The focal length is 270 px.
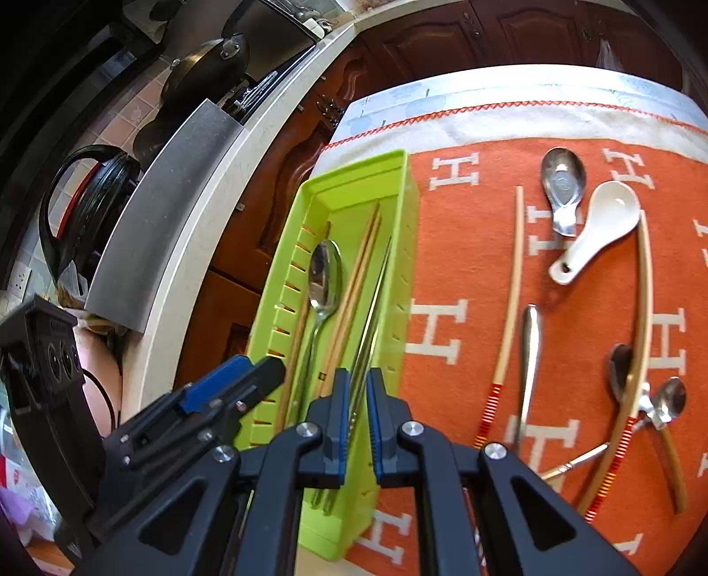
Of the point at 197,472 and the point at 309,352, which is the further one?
the point at 309,352

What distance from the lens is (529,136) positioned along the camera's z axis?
179mm

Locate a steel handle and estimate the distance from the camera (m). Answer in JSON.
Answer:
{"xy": [528, 353], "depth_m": 0.137}

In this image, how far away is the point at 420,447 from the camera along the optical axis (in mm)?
70

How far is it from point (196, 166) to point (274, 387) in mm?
336

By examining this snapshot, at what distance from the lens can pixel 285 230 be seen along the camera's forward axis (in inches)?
9.25

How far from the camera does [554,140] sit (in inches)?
6.40

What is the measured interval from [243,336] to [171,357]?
0.384 feet

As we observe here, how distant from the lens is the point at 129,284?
9.49 inches

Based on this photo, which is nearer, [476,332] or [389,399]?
[389,399]

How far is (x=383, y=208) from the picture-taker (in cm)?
24.0

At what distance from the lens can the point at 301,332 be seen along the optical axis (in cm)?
23.6

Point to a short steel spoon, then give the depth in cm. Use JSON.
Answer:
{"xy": [563, 187], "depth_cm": 14.6}

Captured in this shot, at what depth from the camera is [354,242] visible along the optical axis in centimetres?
24.5

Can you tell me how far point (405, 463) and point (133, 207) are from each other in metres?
0.370

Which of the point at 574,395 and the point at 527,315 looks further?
the point at 527,315

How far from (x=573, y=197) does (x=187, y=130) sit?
45.5cm

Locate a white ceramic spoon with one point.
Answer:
(597, 230)

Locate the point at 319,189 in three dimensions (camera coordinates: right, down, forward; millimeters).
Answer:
(-36, -117, 255)

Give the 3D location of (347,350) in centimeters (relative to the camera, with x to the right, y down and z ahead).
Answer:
(-0.6, 3.5, 20.9)
